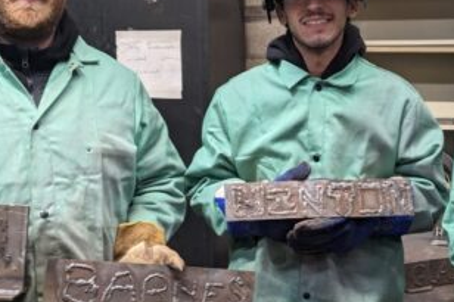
**Compute the depth of the welded metal nameplate at [146, 290] in camera coordinates.**
Estimated at 1.58 metres.

**Estimate the camera's range to the blue glove at [342, 233].**
It's roughly 1.64 metres from the lens.

